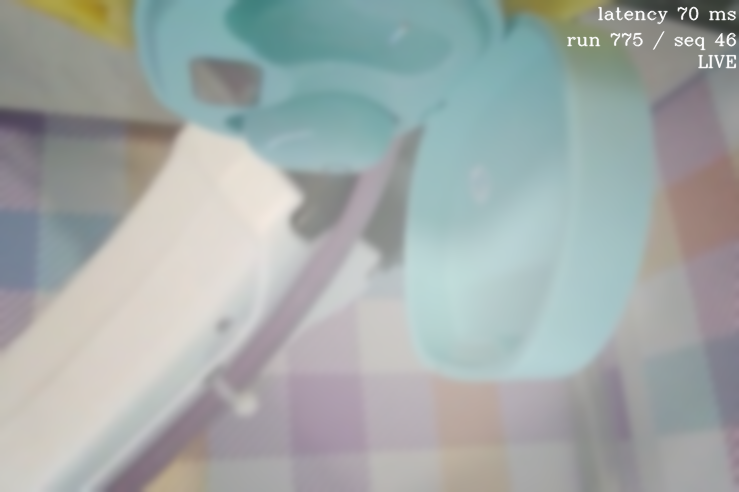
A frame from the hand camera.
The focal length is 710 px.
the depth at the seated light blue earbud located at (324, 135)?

approximately 8.3 cm

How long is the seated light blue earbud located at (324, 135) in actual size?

approximately 1.9 cm

